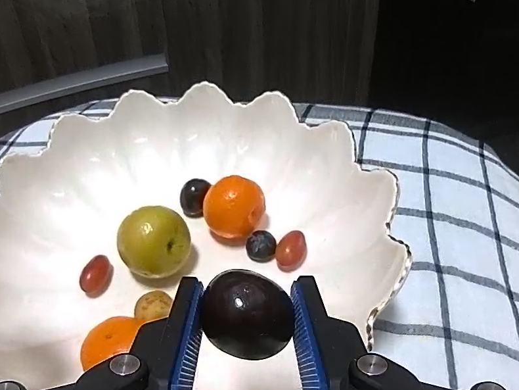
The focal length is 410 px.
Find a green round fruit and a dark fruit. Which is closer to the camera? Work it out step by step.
Green round fruit: at (154, 243), depth ~ 24.4 cm
Dark fruit: at (246, 315), depth ~ 10.6 cm
Depths: 10.6 < 24.4
Answer: dark fruit
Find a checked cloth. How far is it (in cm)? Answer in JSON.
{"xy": [487, 302], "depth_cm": 23.8}
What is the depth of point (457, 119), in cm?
58.9
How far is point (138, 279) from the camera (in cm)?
26.9
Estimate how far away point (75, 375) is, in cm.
20.4
